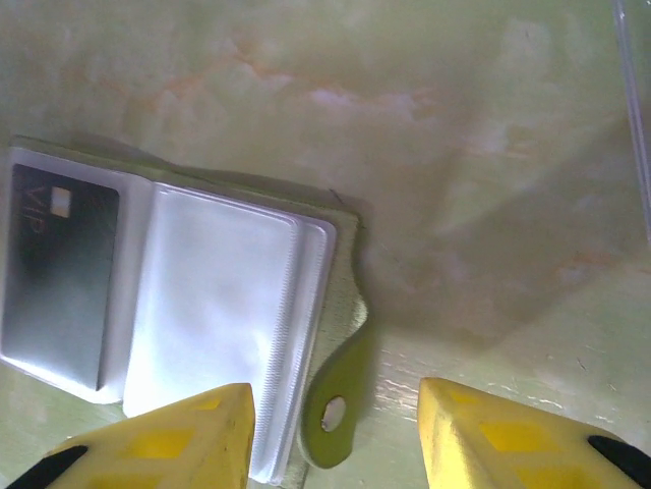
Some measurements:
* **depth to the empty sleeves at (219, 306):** 143 mm.
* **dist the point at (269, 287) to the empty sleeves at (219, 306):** 22 mm.
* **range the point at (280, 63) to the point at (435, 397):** 116 mm.
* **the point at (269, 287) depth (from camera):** 135 mm.
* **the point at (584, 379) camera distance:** 115 mm.
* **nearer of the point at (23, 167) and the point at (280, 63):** The point at (280, 63).
